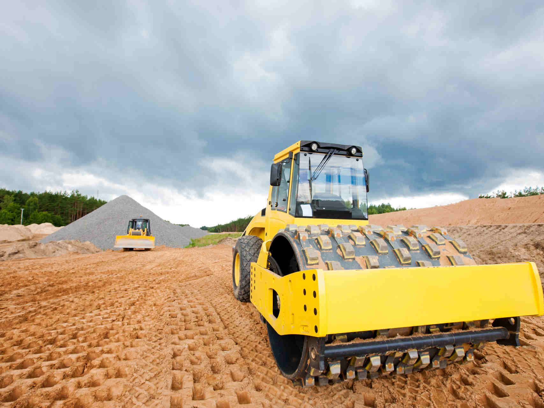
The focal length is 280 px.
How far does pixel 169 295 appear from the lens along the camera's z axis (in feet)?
17.0

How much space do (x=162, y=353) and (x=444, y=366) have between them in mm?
2460

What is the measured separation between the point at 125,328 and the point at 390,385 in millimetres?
2975

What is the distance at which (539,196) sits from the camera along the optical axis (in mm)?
10355

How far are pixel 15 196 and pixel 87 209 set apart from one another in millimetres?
17433

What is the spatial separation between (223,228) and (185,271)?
3974cm

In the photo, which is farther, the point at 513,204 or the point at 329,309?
the point at 513,204

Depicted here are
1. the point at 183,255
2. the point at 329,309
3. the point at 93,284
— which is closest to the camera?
the point at 329,309

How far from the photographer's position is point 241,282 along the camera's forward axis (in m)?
4.40

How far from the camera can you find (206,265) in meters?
9.41

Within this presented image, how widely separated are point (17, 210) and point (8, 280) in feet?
215

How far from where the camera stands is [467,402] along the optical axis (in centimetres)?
207

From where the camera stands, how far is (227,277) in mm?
7176

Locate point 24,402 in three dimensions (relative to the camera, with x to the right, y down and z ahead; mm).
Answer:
(-1786, 1426, 1981)

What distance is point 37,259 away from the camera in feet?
38.6

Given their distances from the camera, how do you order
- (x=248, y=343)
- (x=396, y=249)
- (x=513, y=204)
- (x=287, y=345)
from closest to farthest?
(x=396, y=249)
(x=287, y=345)
(x=248, y=343)
(x=513, y=204)

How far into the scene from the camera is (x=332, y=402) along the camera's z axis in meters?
2.09

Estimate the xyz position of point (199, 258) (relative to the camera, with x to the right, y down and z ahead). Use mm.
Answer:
(-3086, 2331, 11839)

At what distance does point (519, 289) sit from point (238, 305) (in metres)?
3.57

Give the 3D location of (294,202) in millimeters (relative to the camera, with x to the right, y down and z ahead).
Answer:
(280, -21, 3584)

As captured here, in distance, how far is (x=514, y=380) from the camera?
2.34 m

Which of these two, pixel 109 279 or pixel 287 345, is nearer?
pixel 287 345

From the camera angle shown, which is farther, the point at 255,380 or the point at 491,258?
the point at 491,258
